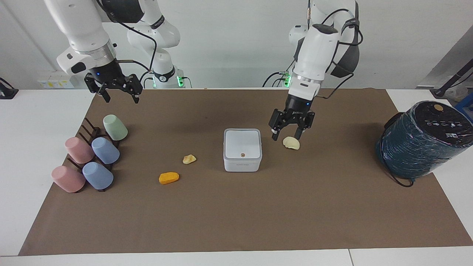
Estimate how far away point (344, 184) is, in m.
0.93
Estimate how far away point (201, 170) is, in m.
0.96
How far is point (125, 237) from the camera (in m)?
0.80
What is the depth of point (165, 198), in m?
0.88
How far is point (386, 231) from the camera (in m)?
0.83
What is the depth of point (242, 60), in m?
1.85
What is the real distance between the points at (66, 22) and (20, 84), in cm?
209.8
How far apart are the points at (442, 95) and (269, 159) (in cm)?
107.3
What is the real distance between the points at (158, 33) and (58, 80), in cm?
132.4
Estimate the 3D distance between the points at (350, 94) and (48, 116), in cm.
154.4
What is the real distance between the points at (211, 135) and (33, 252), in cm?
75.6
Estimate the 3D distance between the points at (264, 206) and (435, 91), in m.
1.20
